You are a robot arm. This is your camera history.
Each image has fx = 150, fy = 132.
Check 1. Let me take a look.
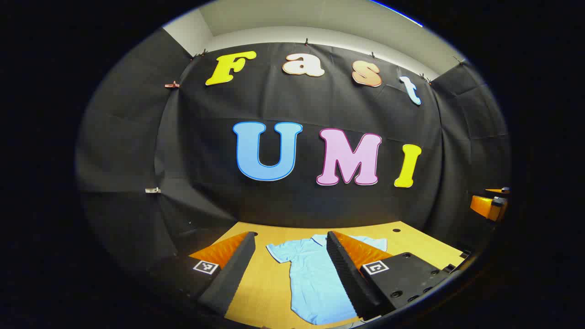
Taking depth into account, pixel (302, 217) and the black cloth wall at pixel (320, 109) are 0.653 m apart.
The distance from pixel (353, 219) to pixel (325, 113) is 0.694 m.
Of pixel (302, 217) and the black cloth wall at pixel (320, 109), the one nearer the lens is the black cloth wall at pixel (320, 109).
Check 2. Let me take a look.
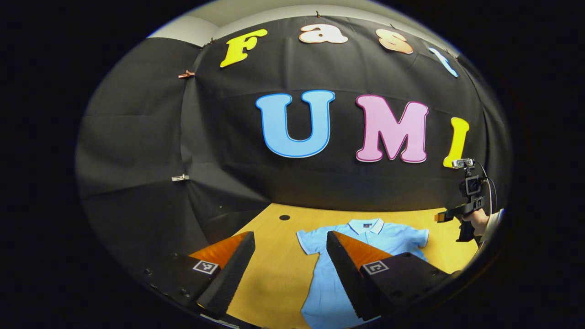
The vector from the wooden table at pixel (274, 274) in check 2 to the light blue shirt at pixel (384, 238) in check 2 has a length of 0.439 m.
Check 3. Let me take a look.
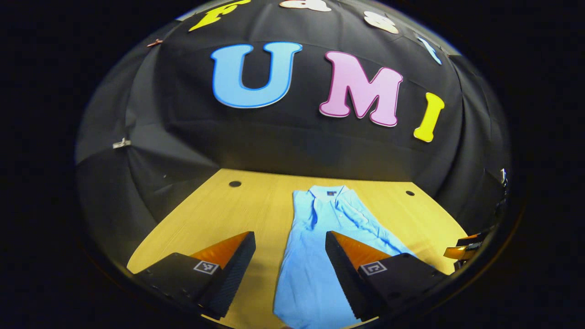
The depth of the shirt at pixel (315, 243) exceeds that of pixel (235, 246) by 0.198 m.
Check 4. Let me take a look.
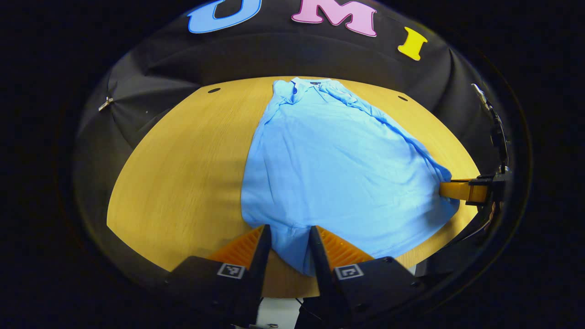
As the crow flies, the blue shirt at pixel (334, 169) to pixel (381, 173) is 0.074 m.
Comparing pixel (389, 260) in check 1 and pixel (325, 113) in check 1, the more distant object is pixel (325, 113) in check 1.
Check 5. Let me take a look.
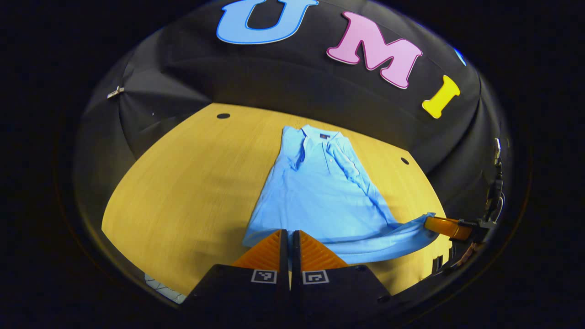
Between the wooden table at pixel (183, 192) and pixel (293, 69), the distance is 0.516 m.
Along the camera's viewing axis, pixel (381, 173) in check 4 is 0.187 m out.
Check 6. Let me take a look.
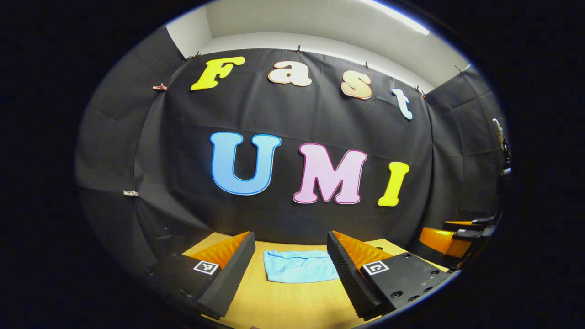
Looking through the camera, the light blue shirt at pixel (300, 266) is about 0.511 m away.
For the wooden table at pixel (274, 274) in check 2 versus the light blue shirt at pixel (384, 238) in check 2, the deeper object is the light blue shirt.
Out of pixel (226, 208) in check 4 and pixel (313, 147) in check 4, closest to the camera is pixel (226, 208) in check 4.
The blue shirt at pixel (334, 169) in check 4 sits 0.192 m from the camera.
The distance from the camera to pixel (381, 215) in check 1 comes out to 0.782 m.
